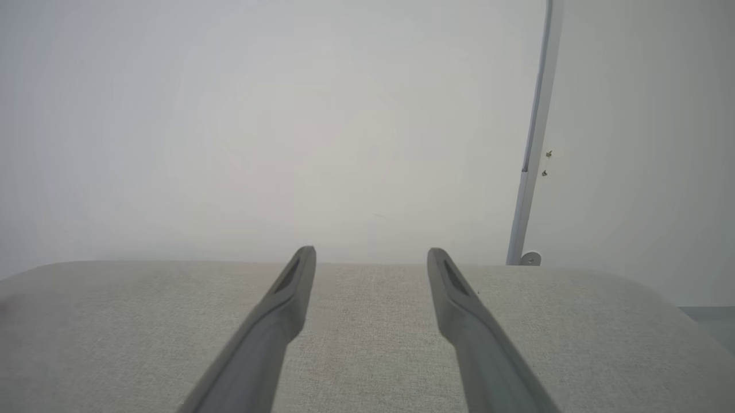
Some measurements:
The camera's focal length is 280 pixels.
Which is nearer to the camera, would you say: pixel x=509, y=317 or the pale plain wall near x=229, y=114? -> Pixel x=509, y=317
In terms of distance from the camera, does pixel x=486, y=65 exceed pixel x=544, y=294? Answer yes or no. -> Yes
How far does pixel x=576, y=345 lie from the point of view of this shot? (in inches) -> About 10.6 inches
